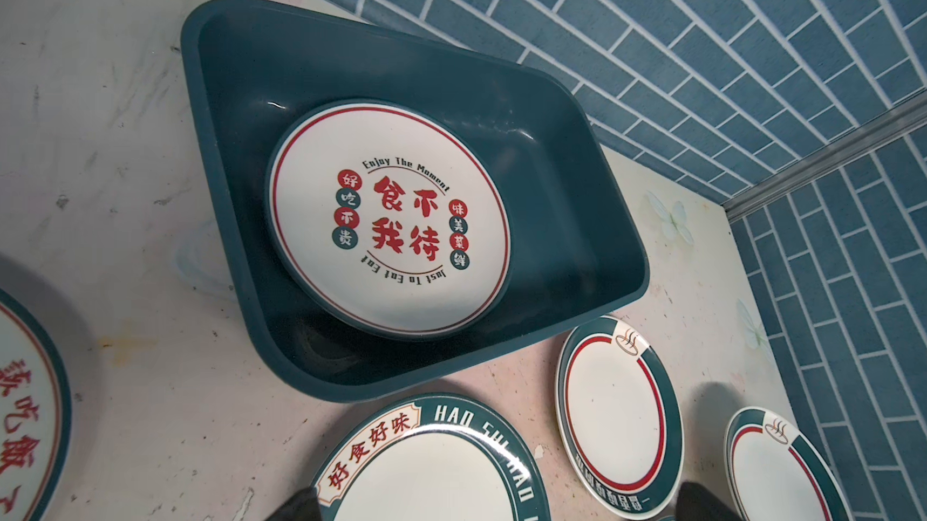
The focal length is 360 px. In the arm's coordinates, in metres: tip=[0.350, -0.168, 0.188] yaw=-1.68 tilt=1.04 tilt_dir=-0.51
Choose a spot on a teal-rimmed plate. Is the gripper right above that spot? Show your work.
Teal-rimmed plate: at (430, 484)
Going straight down, the gripper lands at: (340, 492)
Error right in the image ~ 0.062 m
Error up in the image ~ 0.003 m
Image right, in the arm's axes = (cos(yaw), sin(yaw)) = (cos(-1.68), sin(-1.68)) = (-0.109, -0.994)
Image up, in the arm's axes = (-sin(yaw), cos(yaw)) = (0.994, -0.109)
Move = error right * image right + error up * image up = 0.062 * (-0.109, -0.994) + 0.003 * (0.994, -0.109) = (-0.004, -0.062) m
New position = tip + move = (0.350, -0.168) + (-0.004, -0.062) = (0.346, -0.230) m
Length of the move = sqrt((-0.004)**2 + (-0.062)**2) = 0.062 m
Lined up (within 0.02 m)? 0.062 >= 0.02, so no
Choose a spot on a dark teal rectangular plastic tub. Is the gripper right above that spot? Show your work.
Dark teal rectangular plastic tub: at (275, 60)
Going straight down, the gripper lands at: (340, 492)
Error right in the image ~ -0.097 m
Error up in the image ~ 0.258 m
Image right, in the arm's axes = (cos(yaw), sin(yaw)) = (cos(-1.68), sin(-1.68)) = (-0.109, -0.994)
Image up, in the arm's axes = (-sin(yaw), cos(yaw)) = (0.994, -0.109)
Move = error right * image right + error up * image up = -0.097 * (-0.109, -0.994) + 0.258 * (0.994, -0.109) = (0.267, 0.068) m
New position = tip + move = (0.350, -0.168) + (0.267, 0.068) = (0.617, -0.100) m
Length of the move = sqrt(0.267**2 + 0.068**2) = 0.276 m
Lined up (within 0.02 m)? 0.276 >= 0.02, so no
